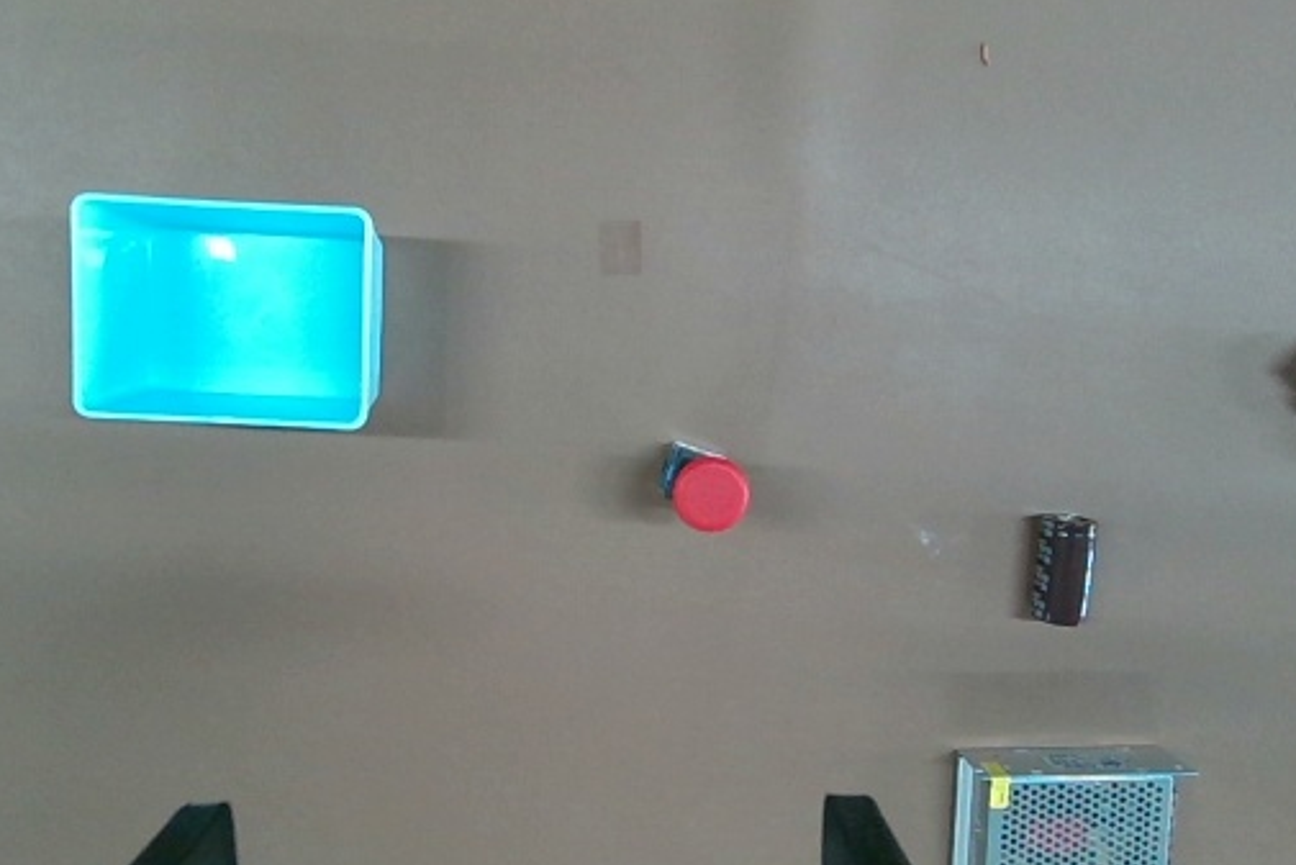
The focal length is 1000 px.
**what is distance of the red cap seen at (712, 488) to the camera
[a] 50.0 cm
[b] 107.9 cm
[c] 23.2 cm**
[a]

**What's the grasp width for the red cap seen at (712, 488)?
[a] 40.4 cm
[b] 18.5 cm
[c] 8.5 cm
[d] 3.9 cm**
[d]

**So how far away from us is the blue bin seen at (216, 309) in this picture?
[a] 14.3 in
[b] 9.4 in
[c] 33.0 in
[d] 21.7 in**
[d]

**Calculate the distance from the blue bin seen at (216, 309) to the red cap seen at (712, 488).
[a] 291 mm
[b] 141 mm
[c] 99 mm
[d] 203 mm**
[a]

